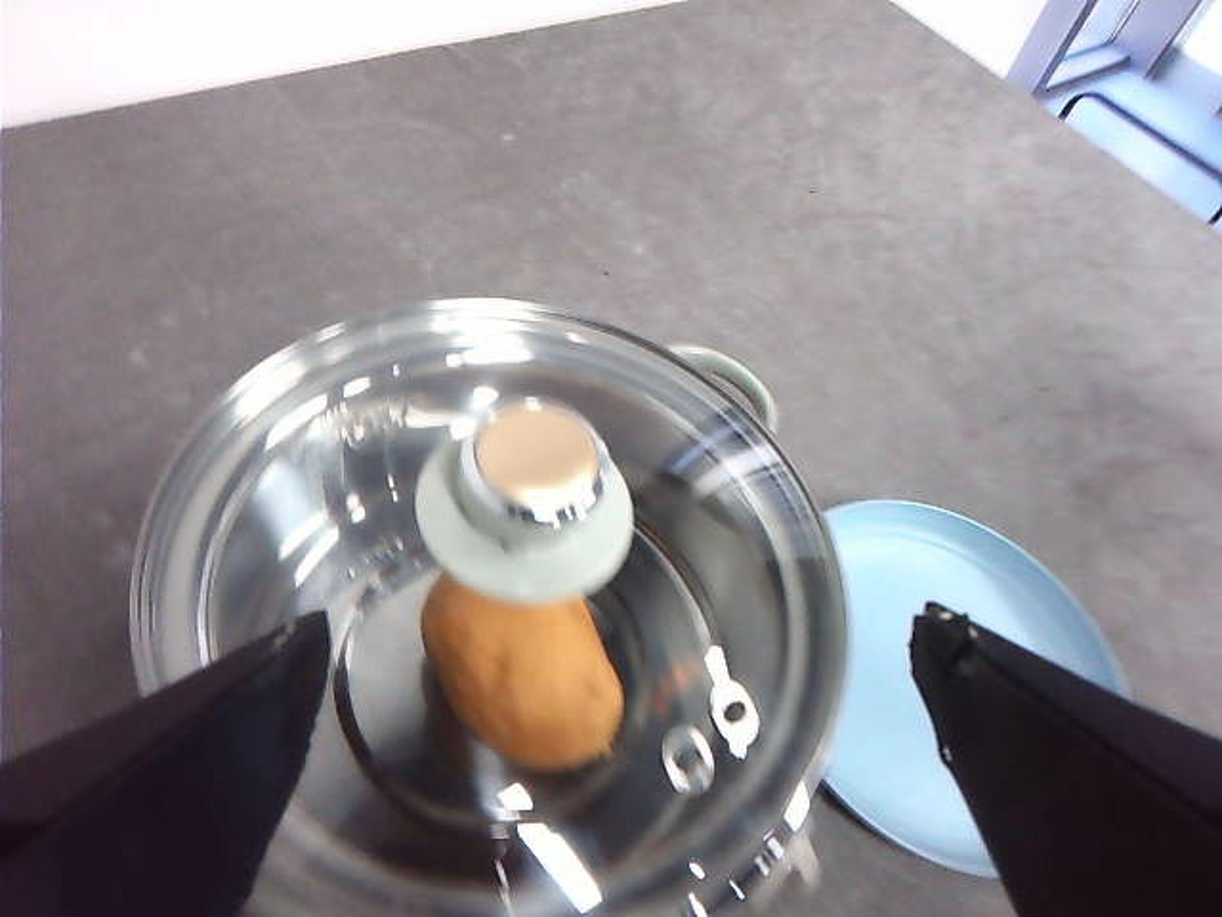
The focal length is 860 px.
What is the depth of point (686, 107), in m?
0.77
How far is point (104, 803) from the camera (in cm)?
8.2
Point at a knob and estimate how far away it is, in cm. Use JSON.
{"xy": [526, 499], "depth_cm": 25.8}
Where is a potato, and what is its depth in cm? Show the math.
Position in the image: (522, 675)
Endpoints: (447, 699), (598, 634)
Apparent size = sqrt((598 - 447)**2 + (699 - 634)**2) = 164 px
Physical size ~ 6.3 cm
Distance = focal length * physical size / apparent size = 860 * 6.3 / 164 = 33.0 cm
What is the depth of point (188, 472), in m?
0.30
